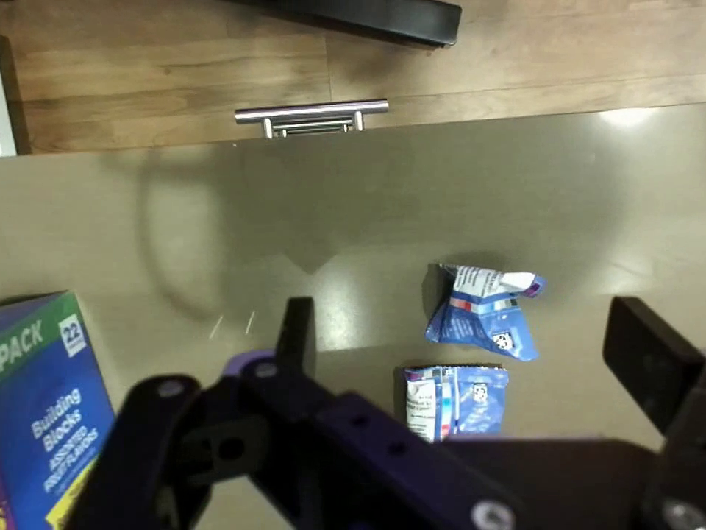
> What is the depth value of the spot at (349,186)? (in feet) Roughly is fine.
1
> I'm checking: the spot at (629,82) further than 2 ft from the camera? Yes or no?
Yes.
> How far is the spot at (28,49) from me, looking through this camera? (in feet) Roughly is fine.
4
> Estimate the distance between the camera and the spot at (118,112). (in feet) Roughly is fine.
4
